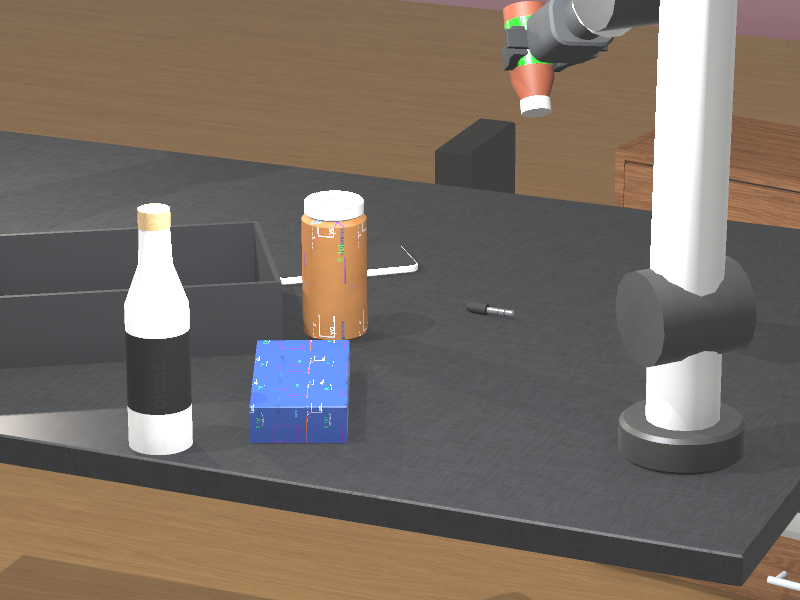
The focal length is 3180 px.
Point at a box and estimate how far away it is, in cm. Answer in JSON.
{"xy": [300, 392], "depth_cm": 299.8}
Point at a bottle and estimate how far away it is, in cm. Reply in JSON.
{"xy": [157, 343], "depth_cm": 291.3}
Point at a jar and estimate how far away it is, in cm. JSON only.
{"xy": [334, 266], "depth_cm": 319.5}
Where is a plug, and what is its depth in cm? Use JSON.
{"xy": [487, 309], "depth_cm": 330.3}
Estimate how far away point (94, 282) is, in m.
3.354
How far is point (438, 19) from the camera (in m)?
7.784
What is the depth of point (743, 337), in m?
2.893
